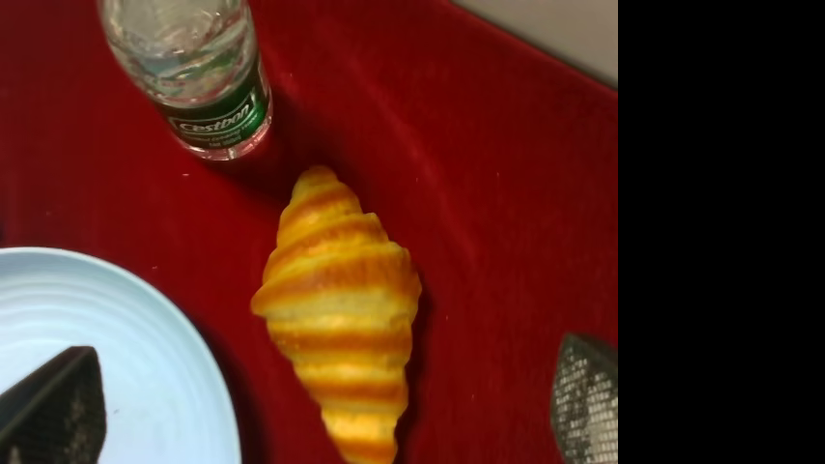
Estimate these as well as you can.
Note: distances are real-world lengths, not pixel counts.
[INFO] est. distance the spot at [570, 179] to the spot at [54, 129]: 297mm
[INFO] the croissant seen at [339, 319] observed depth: 270mm
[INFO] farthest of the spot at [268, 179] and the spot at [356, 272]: the spot at [268, 179]
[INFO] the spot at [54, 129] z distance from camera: 343mm
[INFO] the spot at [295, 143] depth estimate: 338mm
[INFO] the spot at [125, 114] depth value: 344mm
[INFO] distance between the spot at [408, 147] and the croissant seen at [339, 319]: 120mm
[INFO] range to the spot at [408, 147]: 336mm
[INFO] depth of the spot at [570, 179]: 330mm
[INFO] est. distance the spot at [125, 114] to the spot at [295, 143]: 102mm
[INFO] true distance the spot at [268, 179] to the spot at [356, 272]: 90mm
